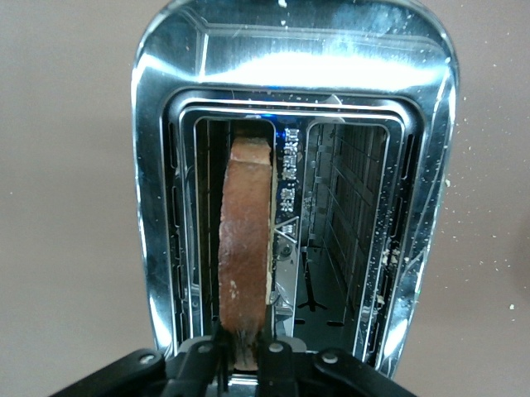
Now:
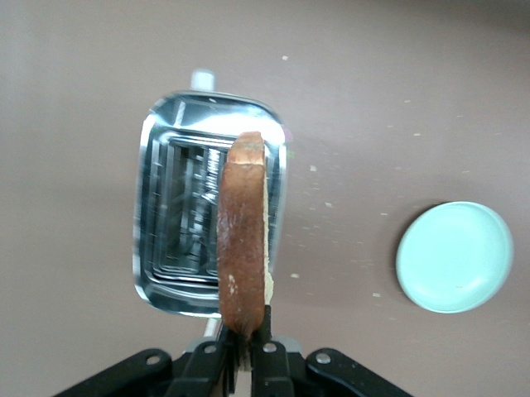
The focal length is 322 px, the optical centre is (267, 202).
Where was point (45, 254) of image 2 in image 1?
[47, 273]
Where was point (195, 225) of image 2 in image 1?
hidden
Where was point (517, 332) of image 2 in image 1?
out of view
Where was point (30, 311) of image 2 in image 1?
[44, 340]
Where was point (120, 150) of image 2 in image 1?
[120, 122]
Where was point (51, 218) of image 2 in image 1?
[44, 227]
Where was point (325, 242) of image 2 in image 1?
[438, 239]
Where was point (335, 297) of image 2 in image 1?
[449, 311]
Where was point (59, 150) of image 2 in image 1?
[33, 129]
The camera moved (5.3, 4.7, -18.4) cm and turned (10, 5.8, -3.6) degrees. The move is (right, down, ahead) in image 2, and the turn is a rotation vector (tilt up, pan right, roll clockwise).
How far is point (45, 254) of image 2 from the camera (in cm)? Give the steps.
Match in image 1: (47, 273)
Lens distortion: small
With the camera's turn undone = (47, 273) rotated by (-10, -5.8, 3.6) degrees = (-26, 326)
Parallax in y = 326 - 254 = 72 px
Pixels from centre = 326 - 202 = 124 px
Depth = (focal length * move down - pixels from centre * move ahead) / parallax = (322 * 4.7 - 124 * (-18.4)) / 72 = (1513.4 - (-2281.6)) / 72 = 3795 / 72 = 52.7 cm
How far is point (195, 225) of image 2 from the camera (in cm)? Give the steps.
Match in image 1: hidden, so can't triangulate
Estimated depth ~ 34.1 cm
